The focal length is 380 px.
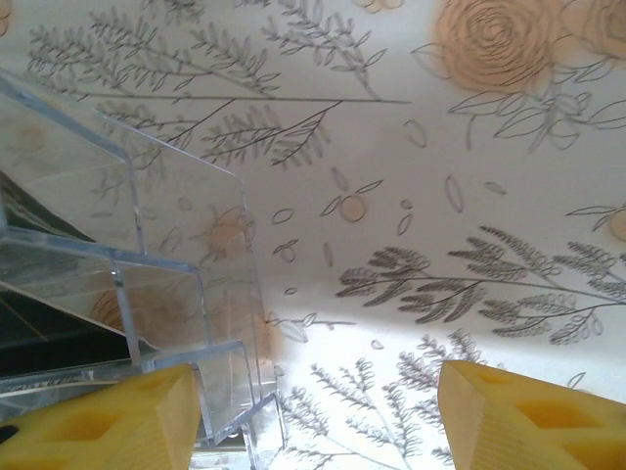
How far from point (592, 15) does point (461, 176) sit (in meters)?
0.067

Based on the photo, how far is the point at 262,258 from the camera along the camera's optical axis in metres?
0.141

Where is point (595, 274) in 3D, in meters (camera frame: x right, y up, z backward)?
(0.092, -0.013, -0.124)

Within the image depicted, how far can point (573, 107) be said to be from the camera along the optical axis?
0.125 metres

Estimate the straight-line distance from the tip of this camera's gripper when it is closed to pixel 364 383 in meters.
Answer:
0.048

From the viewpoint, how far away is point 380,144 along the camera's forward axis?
13.5 cm

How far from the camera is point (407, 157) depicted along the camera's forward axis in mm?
133

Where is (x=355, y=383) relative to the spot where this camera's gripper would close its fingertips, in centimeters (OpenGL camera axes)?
(1.3, -1.7, -4.2)

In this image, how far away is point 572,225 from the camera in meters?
0.125

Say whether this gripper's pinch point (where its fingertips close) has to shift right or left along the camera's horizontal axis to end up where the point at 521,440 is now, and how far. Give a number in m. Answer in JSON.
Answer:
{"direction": "right", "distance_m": 0.031}

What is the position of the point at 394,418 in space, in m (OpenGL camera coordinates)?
(0.028, -0.065, -0.133)

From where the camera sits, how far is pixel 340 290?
0.448 feet

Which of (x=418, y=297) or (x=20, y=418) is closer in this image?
(x=20, y=418)

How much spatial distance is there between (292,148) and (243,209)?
0.094 feet

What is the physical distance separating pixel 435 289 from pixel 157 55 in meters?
0.137

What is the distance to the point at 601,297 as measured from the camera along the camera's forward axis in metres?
0.124

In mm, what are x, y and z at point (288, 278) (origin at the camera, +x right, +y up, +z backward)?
(-10, -16, -140)

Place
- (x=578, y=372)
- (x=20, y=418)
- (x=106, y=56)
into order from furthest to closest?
1. (x=106, y=56)
2. (x=578, y=372)
3. (x=20, y=418)

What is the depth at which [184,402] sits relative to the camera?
0.270 ft

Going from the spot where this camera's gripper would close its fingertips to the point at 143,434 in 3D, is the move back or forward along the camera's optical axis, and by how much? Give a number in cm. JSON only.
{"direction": "back", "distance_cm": 2.9}

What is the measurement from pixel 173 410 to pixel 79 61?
0.146 m

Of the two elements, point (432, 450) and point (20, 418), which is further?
point (432, 450)

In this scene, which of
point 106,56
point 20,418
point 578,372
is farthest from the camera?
point 106,56

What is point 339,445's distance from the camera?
13.6cm

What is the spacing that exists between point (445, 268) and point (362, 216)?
0.111ft

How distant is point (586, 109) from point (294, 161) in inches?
3.91

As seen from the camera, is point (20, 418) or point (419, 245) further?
point (419, 245)
